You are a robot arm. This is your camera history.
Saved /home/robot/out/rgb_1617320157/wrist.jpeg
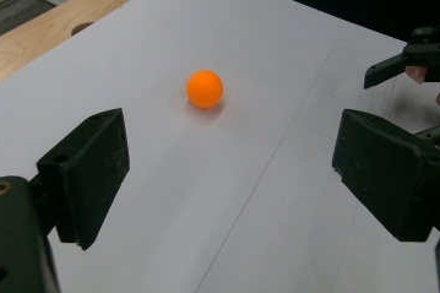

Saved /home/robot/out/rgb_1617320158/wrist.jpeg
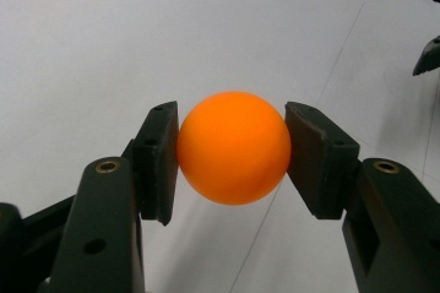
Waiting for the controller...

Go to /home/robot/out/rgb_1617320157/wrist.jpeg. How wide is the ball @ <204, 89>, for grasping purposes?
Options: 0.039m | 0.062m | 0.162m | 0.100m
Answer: 0.039m
